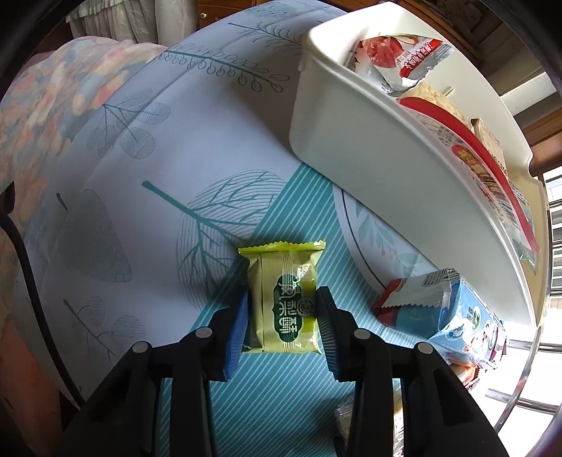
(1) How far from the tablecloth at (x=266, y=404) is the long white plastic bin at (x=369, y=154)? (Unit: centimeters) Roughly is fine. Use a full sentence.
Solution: Measured point to point, the long white plastic bin at (x=369, y=154) and the tablecloth at (x=266, y=404) are 16 centimeters apart.
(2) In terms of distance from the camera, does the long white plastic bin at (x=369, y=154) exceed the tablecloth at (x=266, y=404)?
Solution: No
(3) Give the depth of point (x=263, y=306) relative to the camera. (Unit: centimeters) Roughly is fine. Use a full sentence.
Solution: Point (x=263, y=306) lies at roughly 11 centimeters from the camera.
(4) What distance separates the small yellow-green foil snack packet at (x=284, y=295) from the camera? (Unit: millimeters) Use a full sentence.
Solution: From the viewpoint of this photo, the small yellow-green foil snack packet at (x=284, y=295) is 110 millimeters away.
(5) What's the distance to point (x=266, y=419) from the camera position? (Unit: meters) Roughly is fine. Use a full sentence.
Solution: The camera sees point (x=266, y=419) at a depth of 0.11 meters.
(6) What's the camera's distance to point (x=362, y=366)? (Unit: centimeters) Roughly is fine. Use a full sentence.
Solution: In this image, the depth of point (x=362, y=366) is roughly 6 centimeters.
